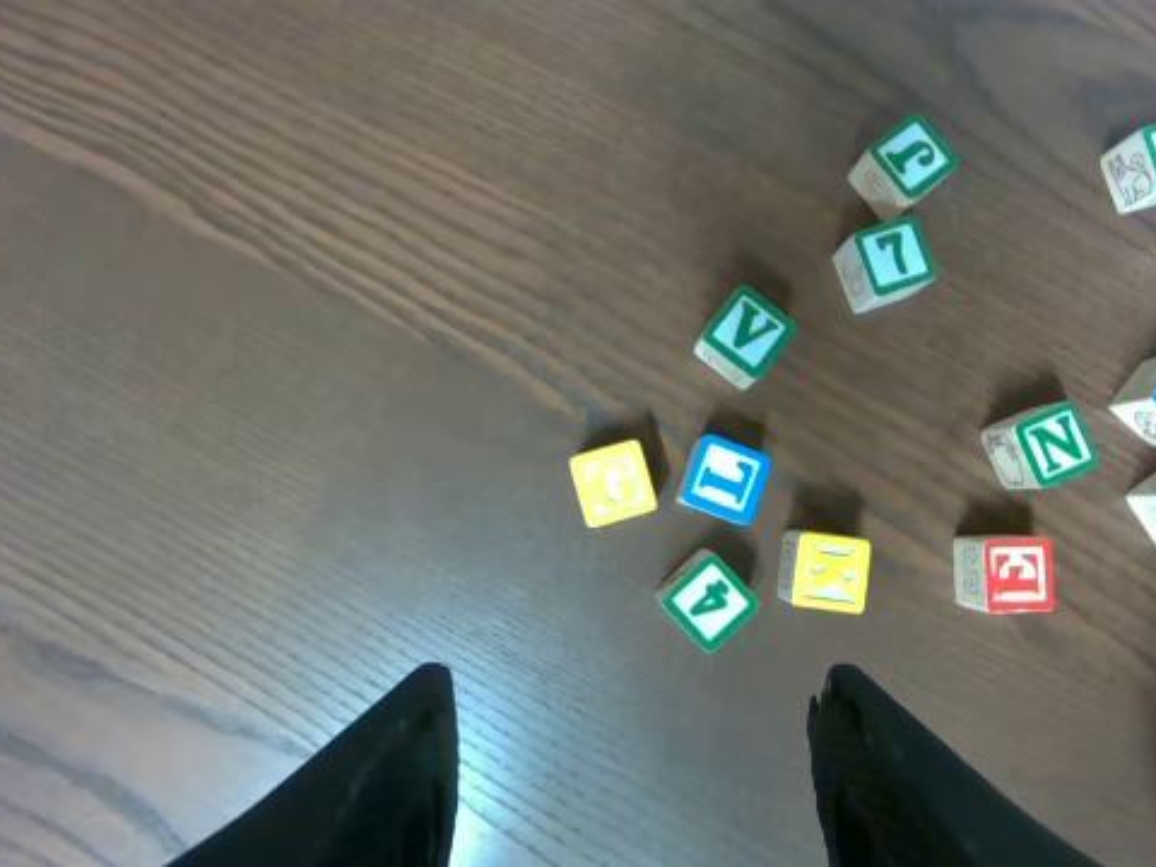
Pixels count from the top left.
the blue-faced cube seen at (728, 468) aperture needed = 3 cm
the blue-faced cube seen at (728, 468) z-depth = 32 cm
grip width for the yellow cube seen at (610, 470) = 3 cm
